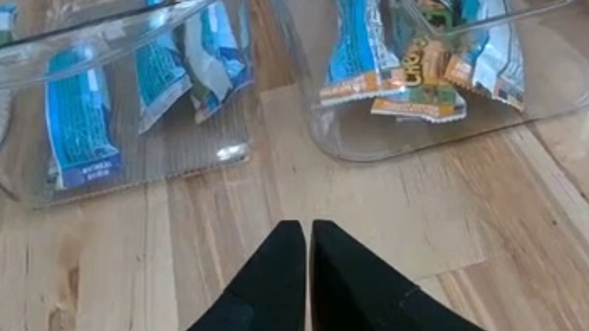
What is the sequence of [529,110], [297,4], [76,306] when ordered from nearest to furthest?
[297,4], [76,306], [529,110]

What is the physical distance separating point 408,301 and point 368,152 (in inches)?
7.74

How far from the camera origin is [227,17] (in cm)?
21.7

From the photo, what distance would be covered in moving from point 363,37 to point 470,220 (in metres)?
0.089

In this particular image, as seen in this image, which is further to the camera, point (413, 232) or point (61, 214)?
point (61, 214)

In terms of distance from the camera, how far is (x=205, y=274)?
0.763 feet

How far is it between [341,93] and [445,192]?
0.063 meters

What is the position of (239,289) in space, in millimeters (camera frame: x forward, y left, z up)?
(74, 8, -17)

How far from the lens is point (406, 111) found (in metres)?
0.256

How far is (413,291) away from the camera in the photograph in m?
0.075

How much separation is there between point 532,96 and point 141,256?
19.2 centimetres

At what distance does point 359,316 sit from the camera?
68mm

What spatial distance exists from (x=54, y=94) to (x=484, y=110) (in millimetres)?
195

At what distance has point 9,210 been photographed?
0.896 feet

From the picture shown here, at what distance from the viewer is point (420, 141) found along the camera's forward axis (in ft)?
0.868

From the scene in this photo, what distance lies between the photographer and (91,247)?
0.250 meters

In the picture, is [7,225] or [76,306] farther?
[7,225]

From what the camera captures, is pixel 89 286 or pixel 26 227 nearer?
pixel 89 286

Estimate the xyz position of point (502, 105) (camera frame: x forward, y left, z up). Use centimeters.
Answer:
(26.2, -9.6, 2.8)

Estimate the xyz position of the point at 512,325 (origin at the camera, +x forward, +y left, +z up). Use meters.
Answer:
(0.203, -0.077, -0.057)

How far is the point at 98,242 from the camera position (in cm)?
25.2

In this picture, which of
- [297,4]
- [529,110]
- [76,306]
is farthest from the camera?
[529,110]

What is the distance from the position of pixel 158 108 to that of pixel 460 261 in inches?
5.60
